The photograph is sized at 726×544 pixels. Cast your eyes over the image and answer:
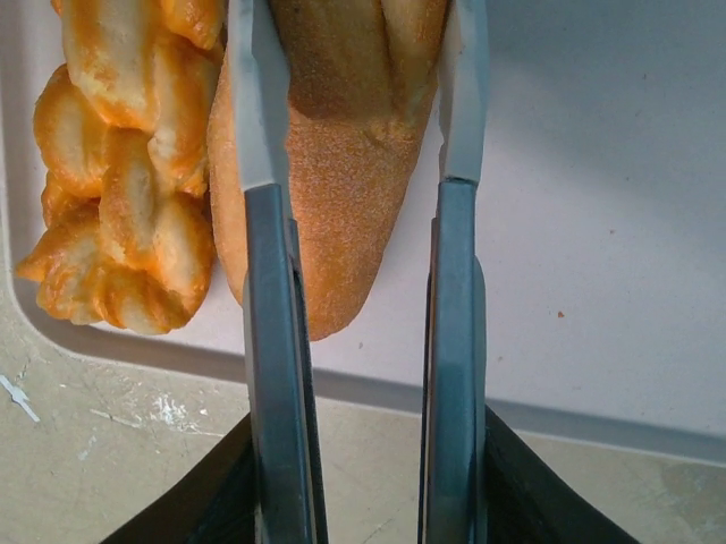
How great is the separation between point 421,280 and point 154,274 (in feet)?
0.373

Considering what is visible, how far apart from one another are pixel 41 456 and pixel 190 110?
211 millimetres

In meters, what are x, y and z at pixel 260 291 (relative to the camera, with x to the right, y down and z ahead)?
(-0.018, 0.004, 0.076)

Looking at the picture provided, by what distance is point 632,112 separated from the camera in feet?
0.580

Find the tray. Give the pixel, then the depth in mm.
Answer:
(590, 227), 193 mm

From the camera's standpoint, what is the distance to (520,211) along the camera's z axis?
0.625ft

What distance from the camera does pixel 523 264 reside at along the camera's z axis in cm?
19.9

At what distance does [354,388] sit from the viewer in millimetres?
220

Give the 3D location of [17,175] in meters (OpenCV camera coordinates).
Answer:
(-0.143, -0.039, 0.182)

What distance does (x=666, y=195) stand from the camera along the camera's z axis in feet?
0.616

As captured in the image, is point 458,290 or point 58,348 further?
point 58,348

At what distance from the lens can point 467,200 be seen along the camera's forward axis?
0.080m

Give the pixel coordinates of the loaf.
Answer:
[353, 170]

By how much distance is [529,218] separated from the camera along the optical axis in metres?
0.191

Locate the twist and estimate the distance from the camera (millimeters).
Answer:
(126,193), 162 millimeters

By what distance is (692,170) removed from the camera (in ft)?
0.605

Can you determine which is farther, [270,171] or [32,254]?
[32,254]

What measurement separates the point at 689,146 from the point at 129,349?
0.861ft

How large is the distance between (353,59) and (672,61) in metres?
0.138

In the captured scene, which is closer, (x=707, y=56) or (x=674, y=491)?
(x=707, y=56)
